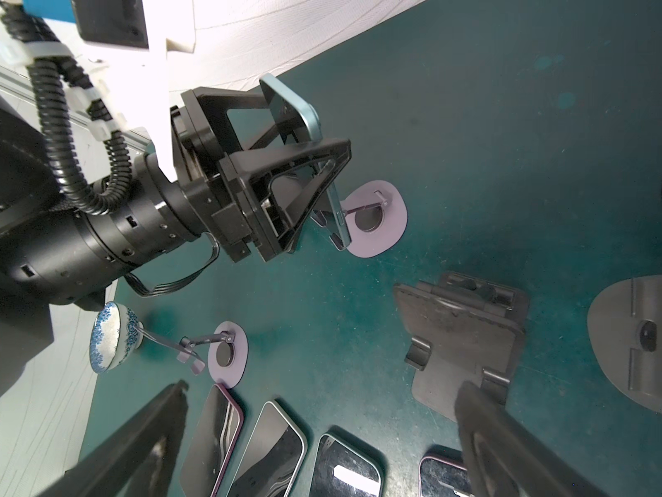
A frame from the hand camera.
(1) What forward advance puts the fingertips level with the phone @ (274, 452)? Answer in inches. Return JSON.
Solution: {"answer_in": 4.8}
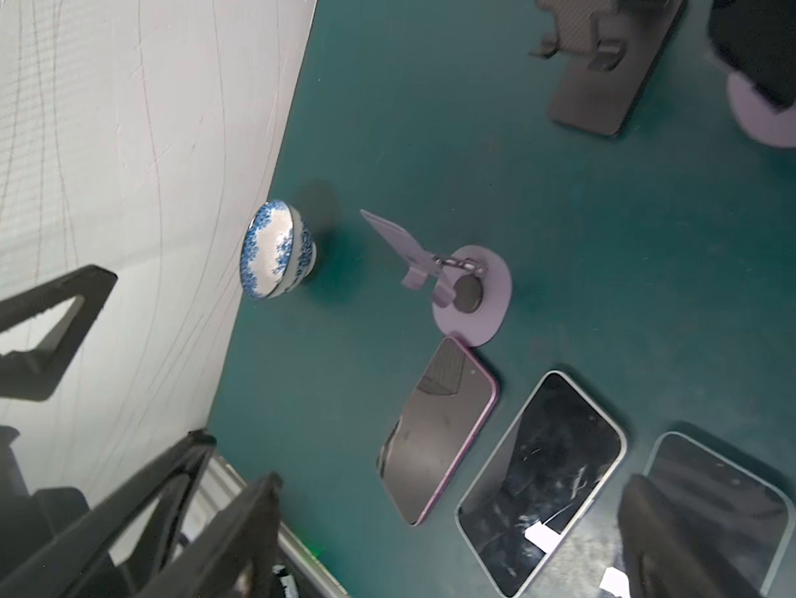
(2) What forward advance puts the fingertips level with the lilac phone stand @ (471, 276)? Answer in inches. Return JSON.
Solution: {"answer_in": 11.1}
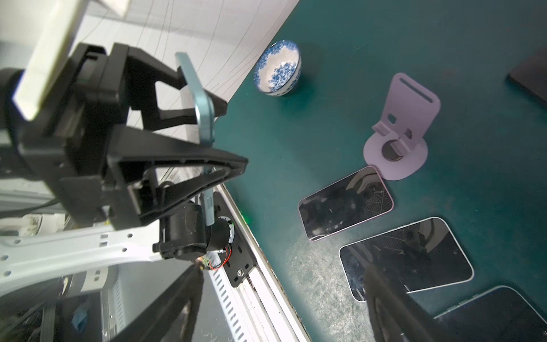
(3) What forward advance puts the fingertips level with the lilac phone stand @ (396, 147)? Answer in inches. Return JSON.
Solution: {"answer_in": 6.6}
